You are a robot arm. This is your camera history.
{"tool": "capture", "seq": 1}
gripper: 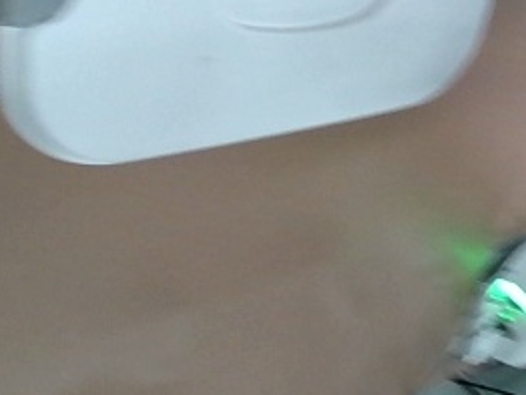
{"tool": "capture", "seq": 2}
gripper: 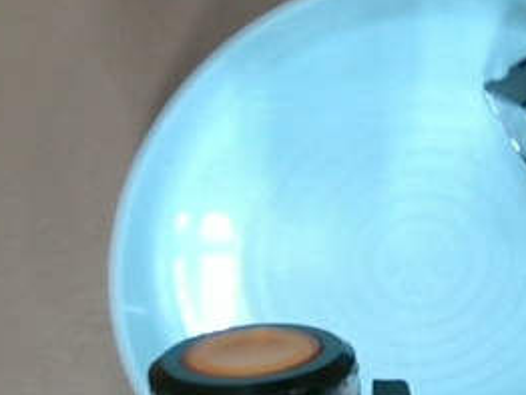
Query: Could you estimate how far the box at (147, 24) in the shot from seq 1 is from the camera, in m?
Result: 0.379 m
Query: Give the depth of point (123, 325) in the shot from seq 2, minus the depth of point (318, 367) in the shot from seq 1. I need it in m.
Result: -0.731 m
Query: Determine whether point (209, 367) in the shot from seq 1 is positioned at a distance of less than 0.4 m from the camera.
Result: No
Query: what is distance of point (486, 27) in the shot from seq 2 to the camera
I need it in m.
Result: 0.215 m
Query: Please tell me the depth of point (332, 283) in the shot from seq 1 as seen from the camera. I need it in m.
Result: 0.884 m
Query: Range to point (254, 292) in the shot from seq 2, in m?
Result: 0.244 m
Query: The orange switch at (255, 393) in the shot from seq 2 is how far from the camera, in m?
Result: 0.125 m
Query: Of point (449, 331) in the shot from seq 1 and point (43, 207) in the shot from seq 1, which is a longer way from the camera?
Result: Point (449, 331) in the shot from seq 1
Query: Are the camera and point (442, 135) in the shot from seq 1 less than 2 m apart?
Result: Yes
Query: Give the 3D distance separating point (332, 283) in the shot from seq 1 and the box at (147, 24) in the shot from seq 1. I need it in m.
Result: 0.552 m
